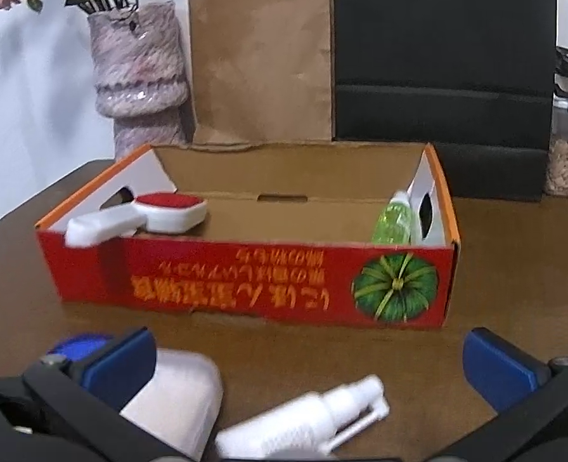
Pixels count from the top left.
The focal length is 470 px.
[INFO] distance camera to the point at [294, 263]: 32.2 cm.
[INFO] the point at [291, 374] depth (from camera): 30.4 cm.
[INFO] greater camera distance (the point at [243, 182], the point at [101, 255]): The point at [243, 182].
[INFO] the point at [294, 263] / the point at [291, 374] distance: 7.5 cm.
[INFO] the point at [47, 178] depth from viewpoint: 86.2 cm.
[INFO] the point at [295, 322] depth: 35.0 cm.
